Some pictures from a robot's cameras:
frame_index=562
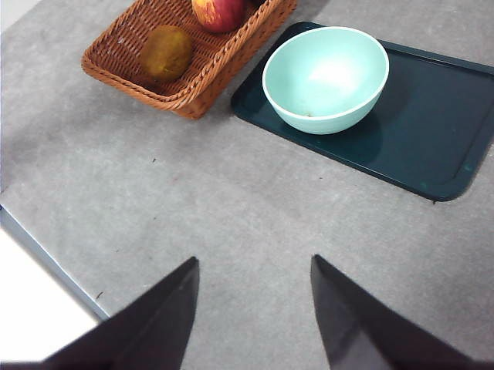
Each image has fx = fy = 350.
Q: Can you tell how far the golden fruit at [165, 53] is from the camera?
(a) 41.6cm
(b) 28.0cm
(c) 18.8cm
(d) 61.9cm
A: (a) 41.6cm
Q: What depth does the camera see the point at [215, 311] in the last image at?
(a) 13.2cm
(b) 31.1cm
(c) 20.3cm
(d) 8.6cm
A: (b) 31.1cm
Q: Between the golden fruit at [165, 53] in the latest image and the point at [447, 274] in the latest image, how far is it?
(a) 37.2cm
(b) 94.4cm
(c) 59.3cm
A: (a) 37.2cm
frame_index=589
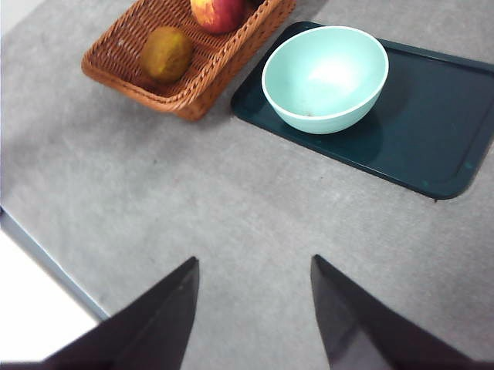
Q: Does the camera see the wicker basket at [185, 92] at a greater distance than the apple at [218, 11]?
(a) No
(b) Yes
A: (a) No
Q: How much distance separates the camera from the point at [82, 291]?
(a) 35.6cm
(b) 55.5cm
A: (a) 35.6cm
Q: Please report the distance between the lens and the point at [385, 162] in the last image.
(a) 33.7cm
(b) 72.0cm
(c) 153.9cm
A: (a) 33.7cm
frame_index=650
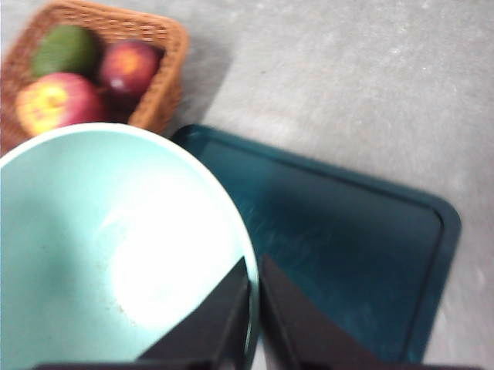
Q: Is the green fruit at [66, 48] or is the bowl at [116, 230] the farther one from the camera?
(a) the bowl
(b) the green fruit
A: (b) the green fruit
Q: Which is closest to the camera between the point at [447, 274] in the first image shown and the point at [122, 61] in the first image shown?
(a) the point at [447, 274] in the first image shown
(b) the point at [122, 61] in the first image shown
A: (a) the point at [447, 274] in the first image shown
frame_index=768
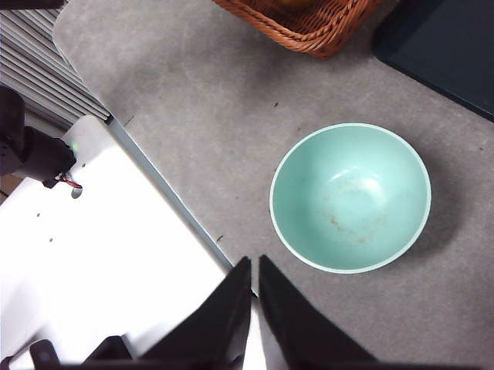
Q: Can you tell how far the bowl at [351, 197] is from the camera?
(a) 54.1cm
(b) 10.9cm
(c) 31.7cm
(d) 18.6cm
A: (c) 31.7cm
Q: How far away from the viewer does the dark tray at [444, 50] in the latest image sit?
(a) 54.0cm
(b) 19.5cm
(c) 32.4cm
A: (c) 32.4cm
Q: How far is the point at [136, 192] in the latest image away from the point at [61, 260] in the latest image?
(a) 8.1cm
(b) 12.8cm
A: (b) 12.8cm
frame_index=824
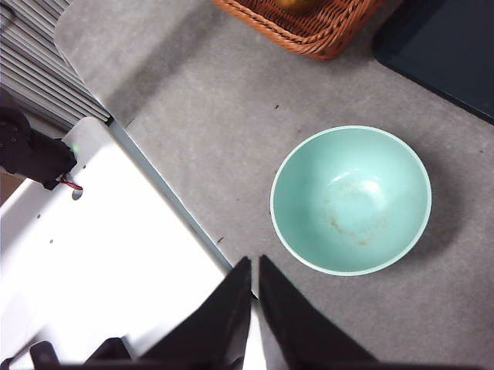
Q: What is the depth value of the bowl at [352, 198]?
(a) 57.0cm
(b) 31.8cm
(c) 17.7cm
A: (b) 31.8cm
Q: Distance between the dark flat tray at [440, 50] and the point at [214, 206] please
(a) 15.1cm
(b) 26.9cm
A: (b) 26.9cm
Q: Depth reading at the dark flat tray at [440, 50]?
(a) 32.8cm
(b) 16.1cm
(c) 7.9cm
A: (a) 32.8cm
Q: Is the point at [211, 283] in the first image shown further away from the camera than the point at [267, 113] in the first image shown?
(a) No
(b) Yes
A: (a) No
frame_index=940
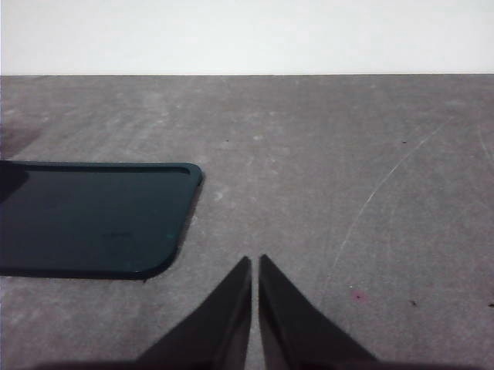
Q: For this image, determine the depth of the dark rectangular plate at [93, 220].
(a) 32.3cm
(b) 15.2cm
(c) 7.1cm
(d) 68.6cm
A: (a) 32.3cm
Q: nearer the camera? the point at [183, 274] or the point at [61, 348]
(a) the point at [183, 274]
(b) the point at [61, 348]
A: (b) the point at [61, 348]
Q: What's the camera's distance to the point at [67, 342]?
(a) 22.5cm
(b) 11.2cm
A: (a) 22.5cm
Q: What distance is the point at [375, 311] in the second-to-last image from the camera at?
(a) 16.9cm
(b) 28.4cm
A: (b) 28.4cm
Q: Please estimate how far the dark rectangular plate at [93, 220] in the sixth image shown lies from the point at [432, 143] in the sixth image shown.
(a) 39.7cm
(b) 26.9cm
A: (a) 39.7cm
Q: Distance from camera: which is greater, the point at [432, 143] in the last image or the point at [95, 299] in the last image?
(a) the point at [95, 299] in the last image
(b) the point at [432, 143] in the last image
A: (b) the point at [432, 143] in the last image
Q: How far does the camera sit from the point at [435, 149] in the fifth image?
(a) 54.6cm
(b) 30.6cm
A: (b) 30.6cm
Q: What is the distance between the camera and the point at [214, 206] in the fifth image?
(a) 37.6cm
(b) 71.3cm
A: (a) 37.6cm
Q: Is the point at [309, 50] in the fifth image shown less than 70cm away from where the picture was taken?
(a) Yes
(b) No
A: (a) Yes
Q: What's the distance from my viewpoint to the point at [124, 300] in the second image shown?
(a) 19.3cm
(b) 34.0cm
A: (b) 34.0cm
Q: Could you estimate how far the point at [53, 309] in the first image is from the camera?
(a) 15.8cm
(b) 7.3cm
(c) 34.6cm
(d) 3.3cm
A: (c) 34.6cm
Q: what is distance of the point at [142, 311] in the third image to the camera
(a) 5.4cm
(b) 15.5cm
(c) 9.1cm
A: (b) 15.5cm
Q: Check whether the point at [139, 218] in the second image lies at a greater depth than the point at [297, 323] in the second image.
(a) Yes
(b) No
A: (a) Yes
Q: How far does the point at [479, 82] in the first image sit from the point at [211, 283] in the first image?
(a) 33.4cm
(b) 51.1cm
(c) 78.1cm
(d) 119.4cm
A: (a) 33.4cm
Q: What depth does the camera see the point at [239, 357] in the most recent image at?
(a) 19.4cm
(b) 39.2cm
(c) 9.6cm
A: (c) 9.6cm
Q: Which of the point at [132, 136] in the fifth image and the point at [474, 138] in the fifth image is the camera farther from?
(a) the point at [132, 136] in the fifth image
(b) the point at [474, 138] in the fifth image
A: (a) the point at [132, 136] in the fifth image
